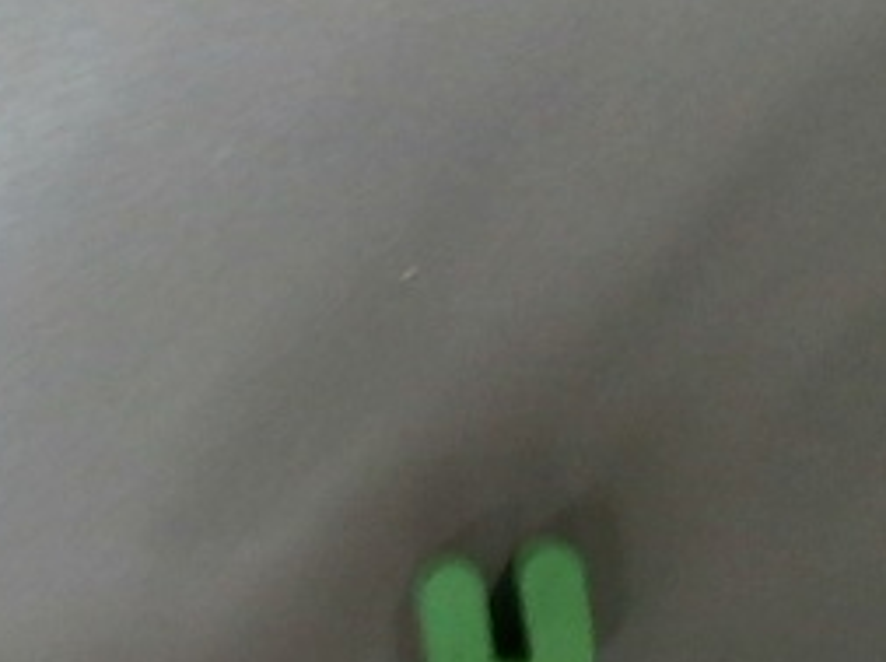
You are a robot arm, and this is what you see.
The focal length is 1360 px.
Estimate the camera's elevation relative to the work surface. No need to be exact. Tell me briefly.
The lens's height over the work surface is 19 centimeters.
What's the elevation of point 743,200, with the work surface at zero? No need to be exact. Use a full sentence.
Measured up from the work surface, point 743,200 is at 0 centimeters.
